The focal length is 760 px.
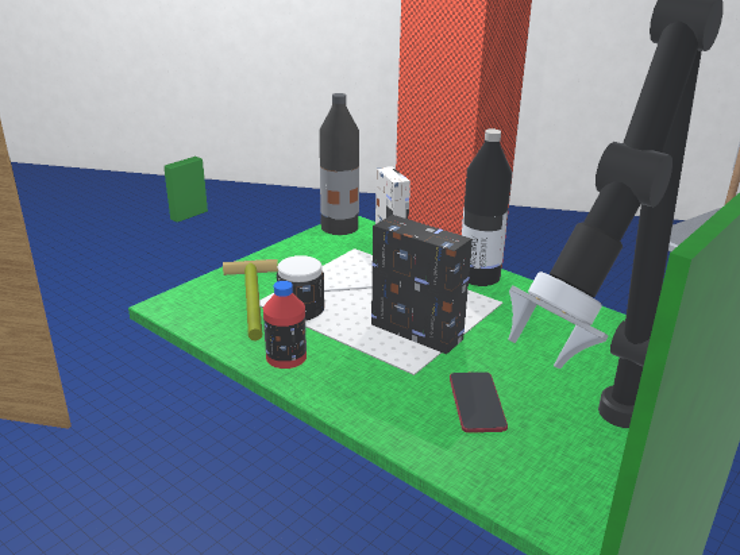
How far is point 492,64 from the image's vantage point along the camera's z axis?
8.231 ft

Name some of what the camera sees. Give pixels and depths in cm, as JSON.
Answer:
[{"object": "box", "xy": [420, 282], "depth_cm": 128.4}, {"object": "hammer", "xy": [251, 289], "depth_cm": 146.0}, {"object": "phone", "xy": [477, 403], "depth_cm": 118.5}, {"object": "jar", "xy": [304, 282], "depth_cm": 136.5}]

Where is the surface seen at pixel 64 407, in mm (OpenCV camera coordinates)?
(-868, 369, 2180)

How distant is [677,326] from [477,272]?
82.2 cm

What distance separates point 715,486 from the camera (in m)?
1.331

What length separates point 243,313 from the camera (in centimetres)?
143.0

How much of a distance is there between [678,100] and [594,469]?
1.764 feet

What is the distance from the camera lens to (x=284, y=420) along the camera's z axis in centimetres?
225.9

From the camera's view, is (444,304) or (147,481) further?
(147,481)

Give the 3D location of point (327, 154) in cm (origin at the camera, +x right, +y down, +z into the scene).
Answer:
(-9.2, -26.7, 165.5)

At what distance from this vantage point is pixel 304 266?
1.386 metres

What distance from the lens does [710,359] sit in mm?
897

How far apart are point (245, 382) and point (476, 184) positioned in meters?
0.570

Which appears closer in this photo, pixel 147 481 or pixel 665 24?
pixel 665 24

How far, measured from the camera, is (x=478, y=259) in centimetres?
151.0

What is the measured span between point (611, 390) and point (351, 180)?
771 millimetres

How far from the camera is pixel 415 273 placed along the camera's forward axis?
1284 millimetres
